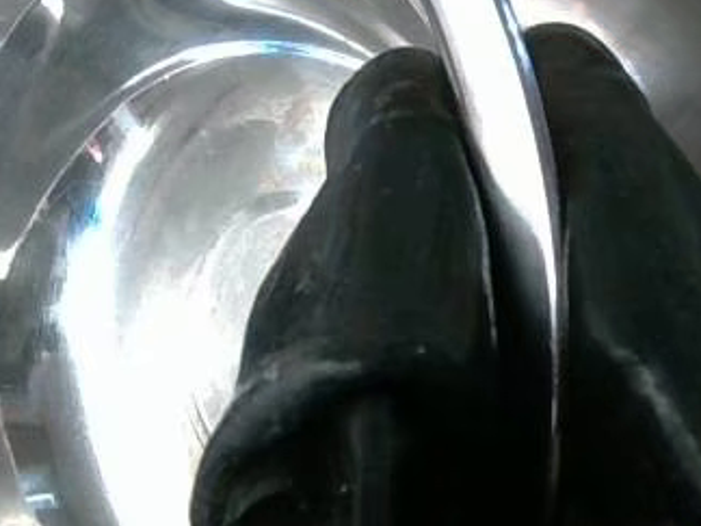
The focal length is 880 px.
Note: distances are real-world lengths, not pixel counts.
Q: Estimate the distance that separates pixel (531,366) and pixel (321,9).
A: 3.1 inches.
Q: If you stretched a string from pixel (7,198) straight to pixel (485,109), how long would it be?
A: 4.8 inches.
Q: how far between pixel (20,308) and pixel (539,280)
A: 5.0 inches.
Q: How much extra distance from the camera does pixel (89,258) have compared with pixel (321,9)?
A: 1.5 inches.
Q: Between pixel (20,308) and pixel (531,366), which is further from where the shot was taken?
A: Pixel (20,308).
